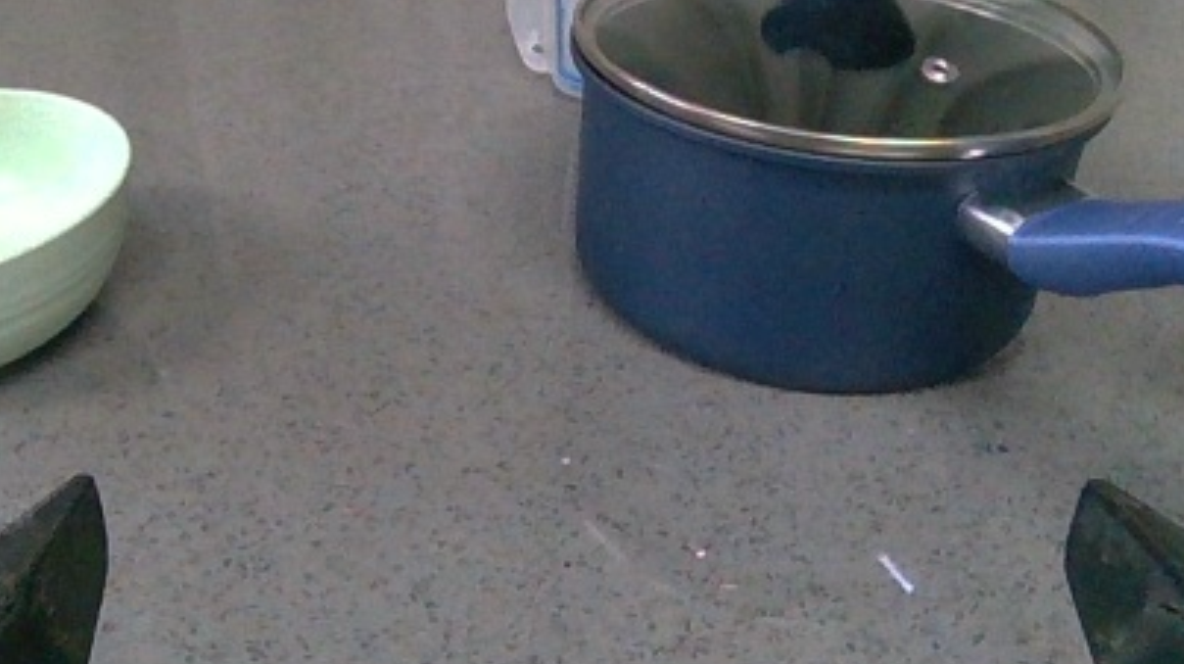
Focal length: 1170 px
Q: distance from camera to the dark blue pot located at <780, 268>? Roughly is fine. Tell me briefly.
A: Approximately 13 inches.
